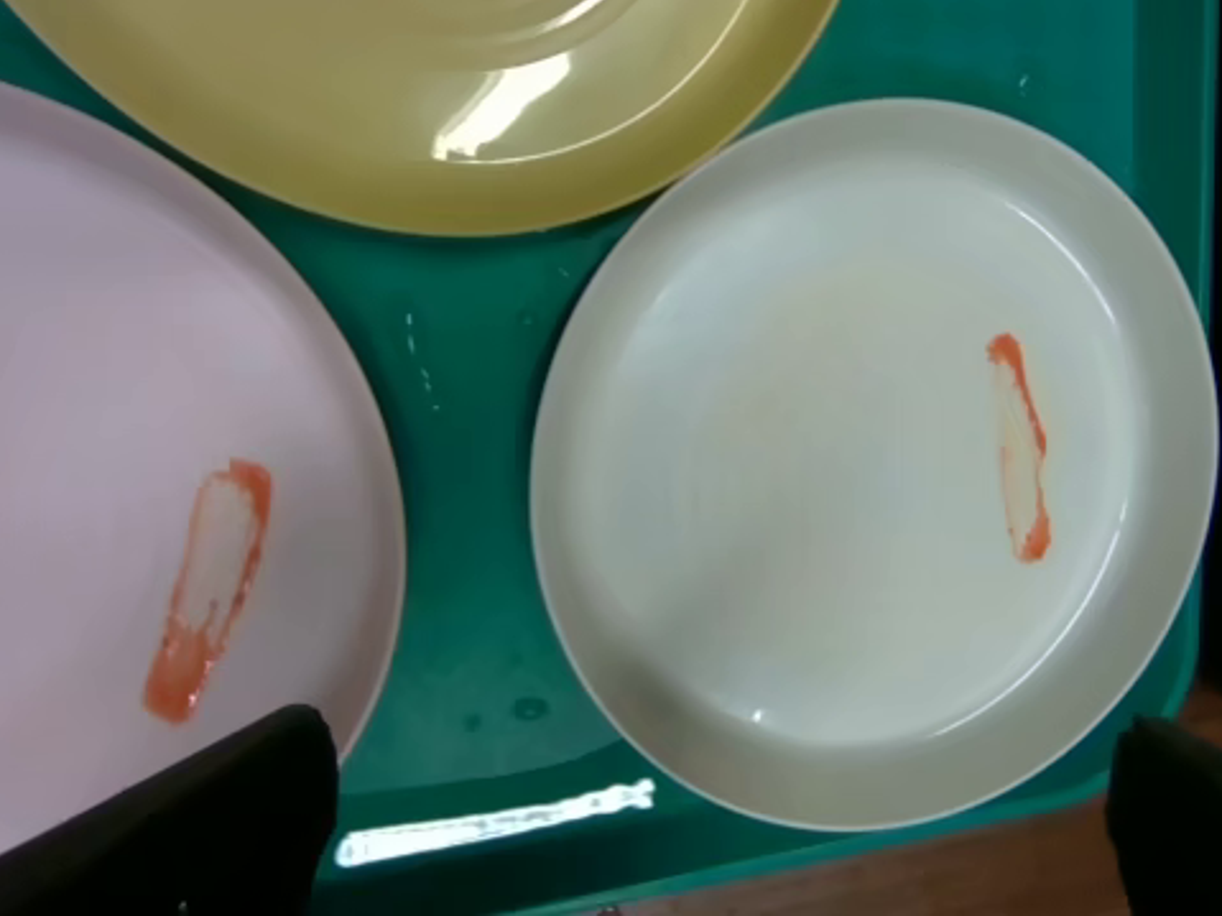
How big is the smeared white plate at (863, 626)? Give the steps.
Physical size ≈ 18.8 cm
Edge pixels: (875, 103), (875, 827)
Apparent size = 827 - 103 = 724 px
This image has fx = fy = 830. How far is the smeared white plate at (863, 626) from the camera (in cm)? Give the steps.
Distance = focal length * physical size / apparent size = 830 * 18.8 / 724 = 21.6 cm
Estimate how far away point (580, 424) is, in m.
0.199
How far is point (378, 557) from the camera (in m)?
0.191
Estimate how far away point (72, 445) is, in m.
0.181
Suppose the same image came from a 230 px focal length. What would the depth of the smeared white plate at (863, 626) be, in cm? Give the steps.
Distance = focal length * physical size / apparent size = 230 * 18.8 / 724 = 6.0 cm
